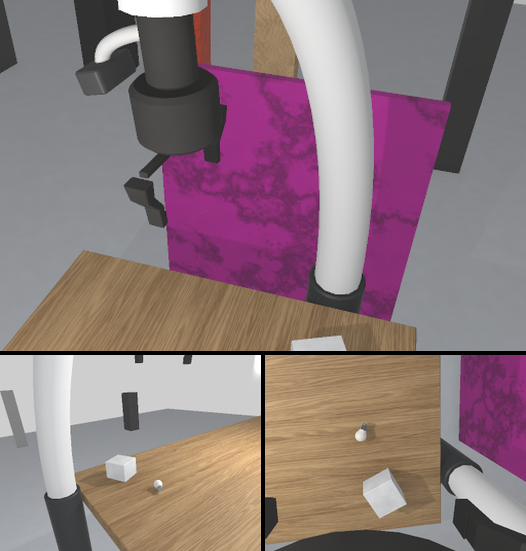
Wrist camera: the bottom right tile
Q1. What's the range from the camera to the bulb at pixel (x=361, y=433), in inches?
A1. 15.1

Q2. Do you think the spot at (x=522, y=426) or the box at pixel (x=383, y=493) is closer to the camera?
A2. box at pixel (x=383, y=493)

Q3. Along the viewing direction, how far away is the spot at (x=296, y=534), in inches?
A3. 18.4

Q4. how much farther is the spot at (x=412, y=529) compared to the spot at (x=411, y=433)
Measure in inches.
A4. 34.5

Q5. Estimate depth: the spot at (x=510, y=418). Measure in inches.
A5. 28.5

